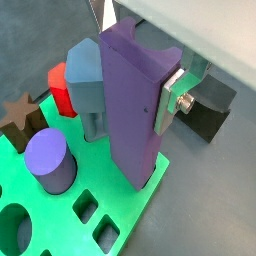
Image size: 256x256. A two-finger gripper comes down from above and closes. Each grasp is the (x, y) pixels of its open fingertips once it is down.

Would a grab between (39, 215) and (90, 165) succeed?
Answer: No

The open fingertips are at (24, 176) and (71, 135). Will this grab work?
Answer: Yes

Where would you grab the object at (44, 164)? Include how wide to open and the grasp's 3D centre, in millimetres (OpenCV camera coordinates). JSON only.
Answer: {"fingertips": [[29, 187], [76, 143]], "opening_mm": 71, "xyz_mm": [-97, 36, 214]}

